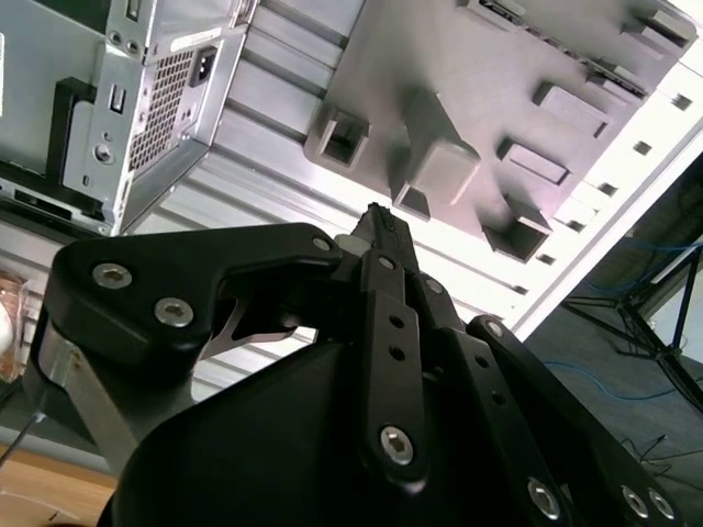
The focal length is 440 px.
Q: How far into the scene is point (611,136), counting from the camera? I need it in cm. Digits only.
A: 33.8
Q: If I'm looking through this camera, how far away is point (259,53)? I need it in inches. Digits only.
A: 12.7
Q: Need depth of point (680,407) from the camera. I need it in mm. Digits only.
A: 1708
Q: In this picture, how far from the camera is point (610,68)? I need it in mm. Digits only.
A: 294
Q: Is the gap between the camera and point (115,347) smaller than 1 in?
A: No.
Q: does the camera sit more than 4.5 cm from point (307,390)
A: Yes.
